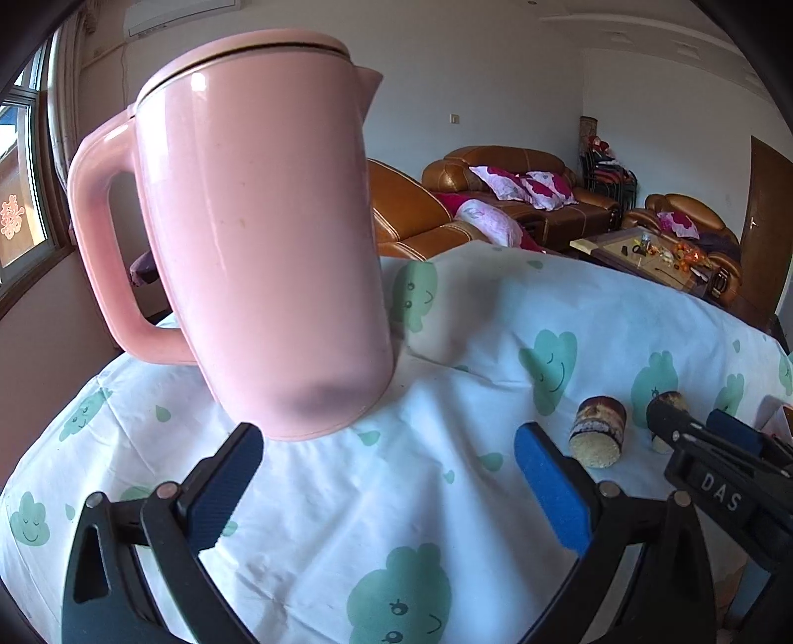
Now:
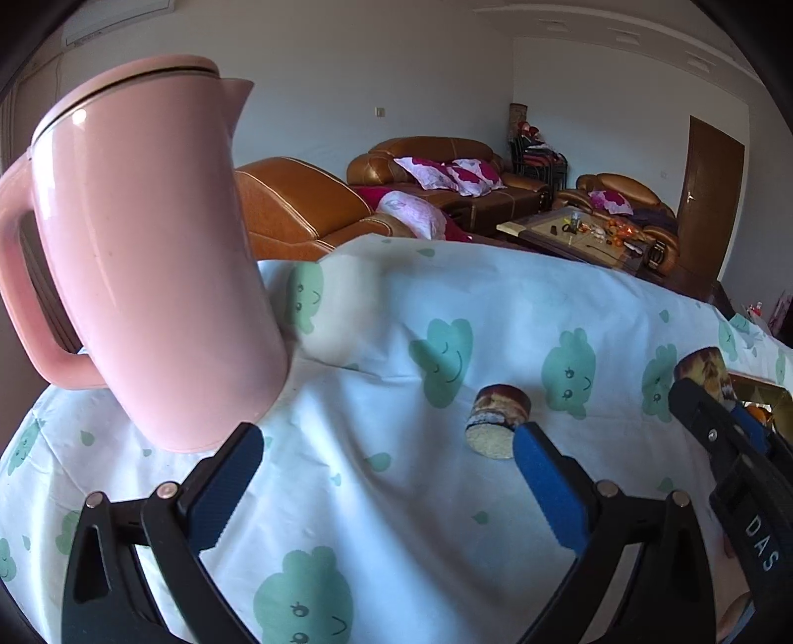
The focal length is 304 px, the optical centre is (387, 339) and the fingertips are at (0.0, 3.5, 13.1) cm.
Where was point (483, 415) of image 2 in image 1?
[590, 423]
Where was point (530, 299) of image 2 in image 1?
[628, 319]
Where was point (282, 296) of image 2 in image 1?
[390, 293]
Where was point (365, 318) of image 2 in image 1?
[475, 322]
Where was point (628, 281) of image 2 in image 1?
[707, 308]
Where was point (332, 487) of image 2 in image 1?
[443, 484]
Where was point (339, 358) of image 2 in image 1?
[449, 358]
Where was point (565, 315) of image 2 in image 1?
[656, 337]
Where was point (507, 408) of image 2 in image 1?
[610, 419]
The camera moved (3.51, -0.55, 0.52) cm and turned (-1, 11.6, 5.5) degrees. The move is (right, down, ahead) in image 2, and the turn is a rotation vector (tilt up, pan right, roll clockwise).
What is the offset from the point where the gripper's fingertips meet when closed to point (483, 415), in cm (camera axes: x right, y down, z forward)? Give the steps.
In image 1: (590, 423)
Lens distortion: too large to triangulate
Depth ≈ 14.9 cm
Right of the camera ≈ 5.0 cm
Down from the camera ≈ 3.9 cm
From the fingertips = (right, down, depth) - fingertips = (5.0, 3.9, 14.9) - (0.0, 3.5, 13.1) = (5.0, 0.4, 1.8) cm
Between the fingers? no
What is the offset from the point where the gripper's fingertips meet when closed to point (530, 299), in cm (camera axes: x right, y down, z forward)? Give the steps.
In image 1: (628, 319)
Lens distortion: too large to triangulate
Depth ≈ 19.8 cm
Right of the camera ≈ 10.2 cm
Down from the camera ≈ -2.8 cm
From the fingertips = (right, down, depth) - fingertips = (10.2, -2.8, 19.8) - (0.0, 3.5, 13.1) = (10.2, -6.3, 6.7) cm
Between the fingers? no
